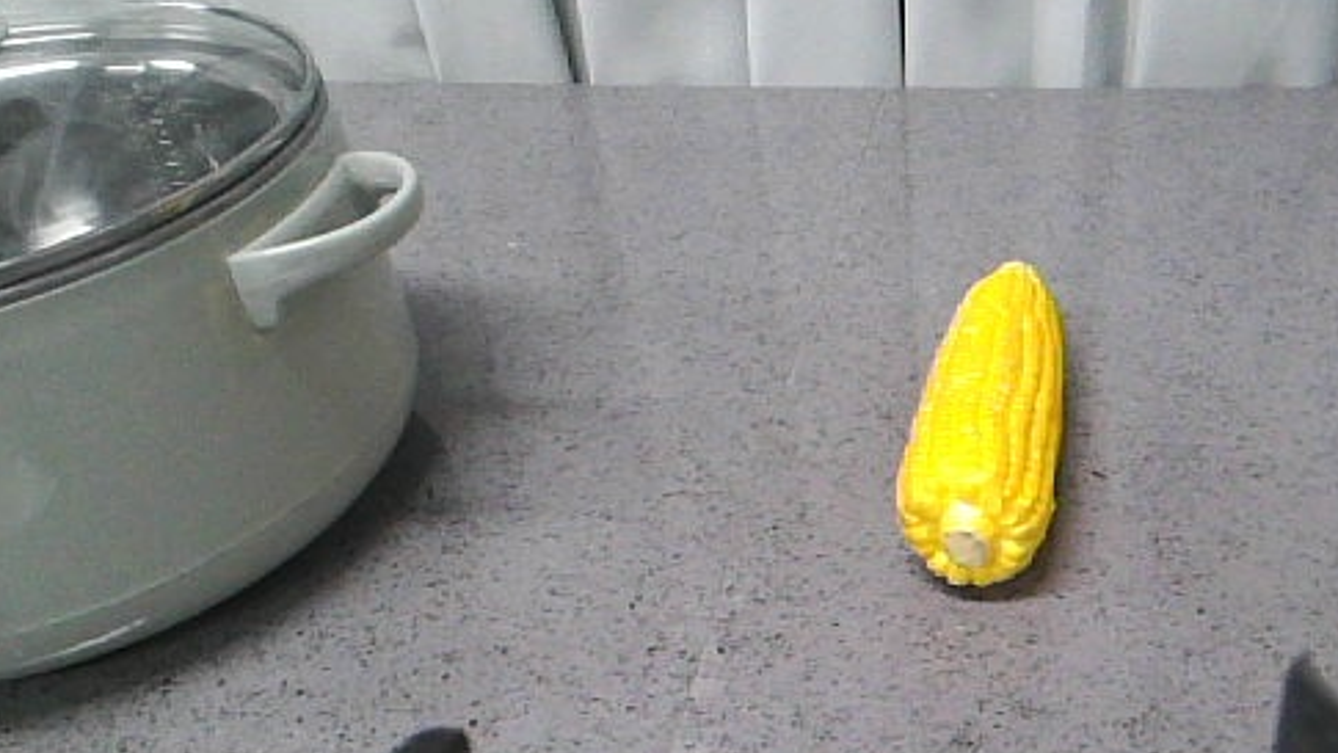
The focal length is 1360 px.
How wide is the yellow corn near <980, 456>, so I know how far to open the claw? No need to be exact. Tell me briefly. Maybe 2 inches.
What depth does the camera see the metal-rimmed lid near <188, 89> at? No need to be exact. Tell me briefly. 20 inches or so.
